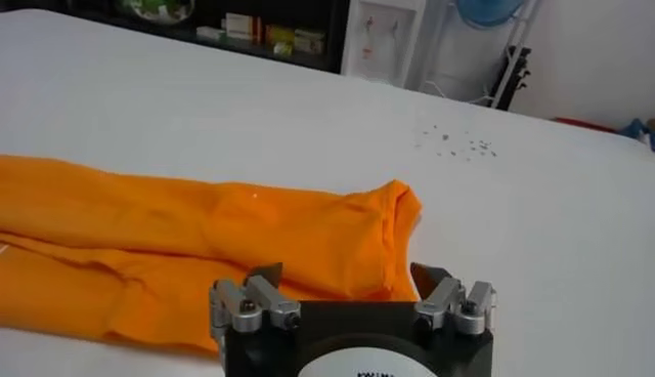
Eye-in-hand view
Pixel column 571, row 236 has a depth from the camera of 34.9 centimeters.
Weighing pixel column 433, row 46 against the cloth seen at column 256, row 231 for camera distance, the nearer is the cloth seen at column 256, row 231.
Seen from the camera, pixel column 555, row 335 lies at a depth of 25.6 centimeters.
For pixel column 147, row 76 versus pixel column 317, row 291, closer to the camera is pixel column 317, row 291.
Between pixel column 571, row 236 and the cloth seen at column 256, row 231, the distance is 32.3 centimeters.
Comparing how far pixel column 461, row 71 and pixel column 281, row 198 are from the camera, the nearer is pixel column 281, row 198.
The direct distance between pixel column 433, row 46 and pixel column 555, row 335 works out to 169.8 centimeters.
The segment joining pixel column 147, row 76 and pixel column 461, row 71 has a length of 162.8 centimeters.
